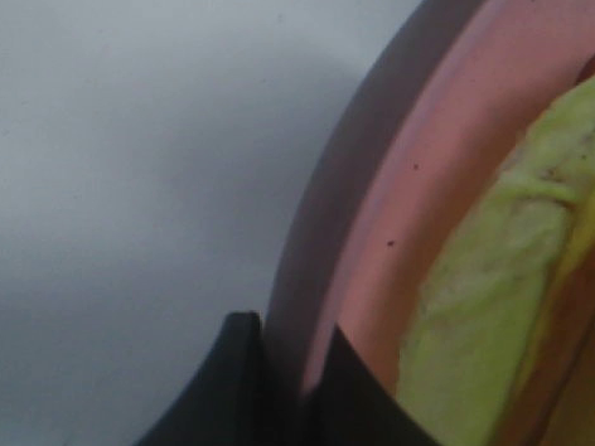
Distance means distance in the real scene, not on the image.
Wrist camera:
The spot at (291, 258) is how far from the spot at (511, 255)? -> 51 mm
Please determine how far apart the spot at (261, 5) and the spot at (130, 132) are. -> 78 mm
What's the depth to the spot at (532, 285)? -> 126 mm
Which object has the greater depth, the spot at (261, 5) or the spot at (511, 255)? -> the spot at (261, 5)
Tell me which of the spot at (349, 263) and the spot at (130, 132) is more distant from the lens. -> the spot at (130, 132)
Guess how far the spot at (291, 15) is from the lens. -> 272 mm
If I'm looking through this camera, how far away is the spot at (291, 258)? -> 97 mm
